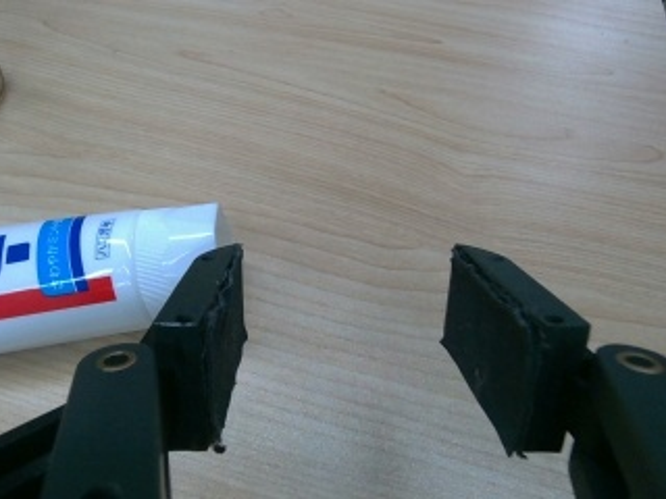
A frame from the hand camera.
The z-distance from the camera to the toothpaste tube at (1, 281) is 13.0 centimetres.
The distance between the camera and the point at (15, 163) comes out to 19.7 centimetres.
From the lens, the point at (157, 233) is about 13.5 centimetres away.
